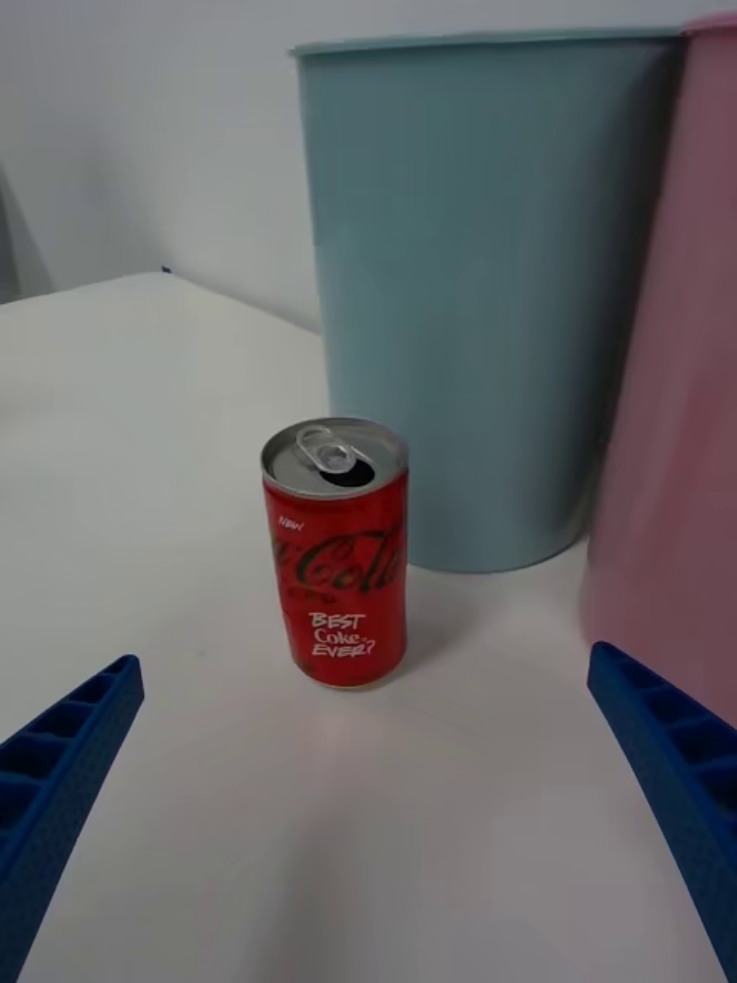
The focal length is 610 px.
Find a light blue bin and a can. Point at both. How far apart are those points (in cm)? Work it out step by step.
Light blue bin: pixel (461, 291), depth ≈ 22.5 cm
Can: pixel (337, 549), depth ≈ 20.6 cm
Offset across the image ≈ 10.5 cm
Depth offset = 22.5 - 20.6 = 1.9 cm
Straight-line distance = sqrt(offset across the image^2 + depth offset^2) = sqrt(10.5^2 + 1.9^2) = 10.7 cm
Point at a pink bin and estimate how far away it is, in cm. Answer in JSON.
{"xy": [676, 384], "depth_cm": 18.2}
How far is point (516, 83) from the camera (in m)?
0.180
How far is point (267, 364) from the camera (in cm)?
53.5
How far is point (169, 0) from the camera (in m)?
0.568
